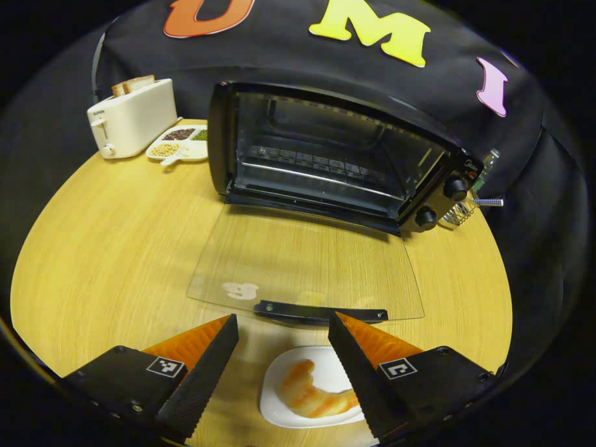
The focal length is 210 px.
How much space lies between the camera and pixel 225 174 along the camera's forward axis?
25.2cm

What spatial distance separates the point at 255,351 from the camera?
18.0 centimetres

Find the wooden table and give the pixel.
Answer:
(102, 253)

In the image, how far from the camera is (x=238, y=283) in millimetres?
229

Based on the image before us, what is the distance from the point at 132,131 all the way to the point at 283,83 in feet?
1.058

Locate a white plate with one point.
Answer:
(281,408)

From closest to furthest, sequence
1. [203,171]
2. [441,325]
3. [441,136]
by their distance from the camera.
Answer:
[441,136]
[441,325]
[203,171]

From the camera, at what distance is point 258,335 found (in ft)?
0.635

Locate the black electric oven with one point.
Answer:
(330, 155)

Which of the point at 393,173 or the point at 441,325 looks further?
the point at 393,173

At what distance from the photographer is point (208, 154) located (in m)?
0.223

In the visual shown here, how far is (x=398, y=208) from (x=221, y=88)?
308 millimetres

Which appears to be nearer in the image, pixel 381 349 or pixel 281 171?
pixel 381 349

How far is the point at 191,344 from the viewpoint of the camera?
0.089 meters

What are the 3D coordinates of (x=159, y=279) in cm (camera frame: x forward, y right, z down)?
(20.2, -16.6, 7.6)

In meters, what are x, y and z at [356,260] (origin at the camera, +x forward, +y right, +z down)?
(0.287, 0.085, 0.061)

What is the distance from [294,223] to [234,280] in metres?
0.129

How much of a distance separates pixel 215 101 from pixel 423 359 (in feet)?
0.902

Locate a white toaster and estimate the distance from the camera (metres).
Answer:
[135,119], 0.259 metres

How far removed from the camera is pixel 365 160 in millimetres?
398

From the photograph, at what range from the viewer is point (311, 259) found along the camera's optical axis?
27.3cm
